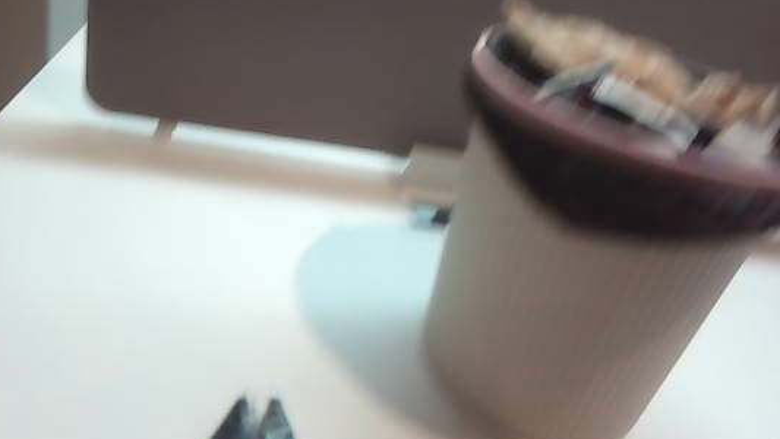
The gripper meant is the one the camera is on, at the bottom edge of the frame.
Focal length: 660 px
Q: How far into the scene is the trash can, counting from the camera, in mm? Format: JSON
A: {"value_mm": 431}
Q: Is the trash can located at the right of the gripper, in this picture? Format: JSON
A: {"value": true}
